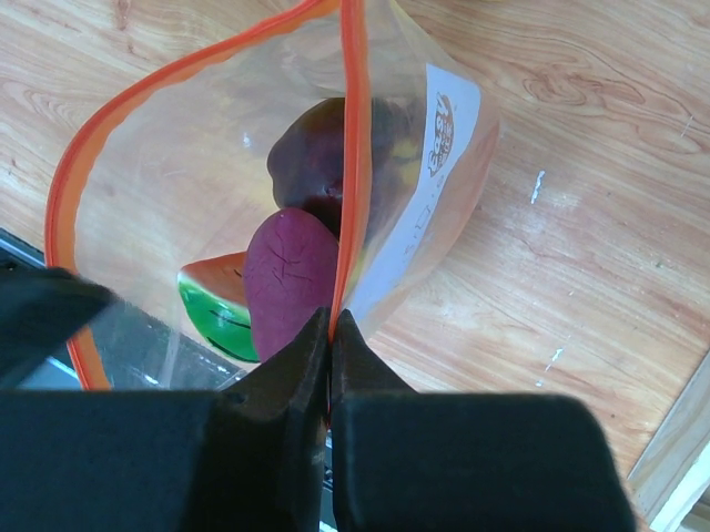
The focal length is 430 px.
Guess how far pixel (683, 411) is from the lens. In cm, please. approximately 33.3 centimetres
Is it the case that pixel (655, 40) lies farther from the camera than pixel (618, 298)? no
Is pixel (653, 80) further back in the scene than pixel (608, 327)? no
